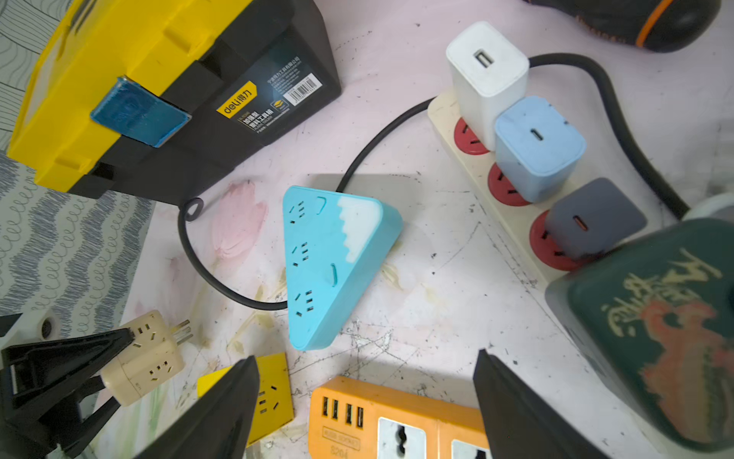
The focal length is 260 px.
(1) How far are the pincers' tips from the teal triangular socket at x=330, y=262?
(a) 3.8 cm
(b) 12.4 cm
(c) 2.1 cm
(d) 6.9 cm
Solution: (b)
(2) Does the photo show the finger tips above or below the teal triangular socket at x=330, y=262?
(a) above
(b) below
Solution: (b)
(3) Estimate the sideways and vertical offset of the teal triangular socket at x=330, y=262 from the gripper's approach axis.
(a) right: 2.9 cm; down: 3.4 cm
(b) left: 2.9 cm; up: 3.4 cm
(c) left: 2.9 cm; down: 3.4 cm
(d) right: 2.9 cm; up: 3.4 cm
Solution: (c)
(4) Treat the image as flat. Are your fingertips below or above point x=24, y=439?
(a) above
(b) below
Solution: (a)
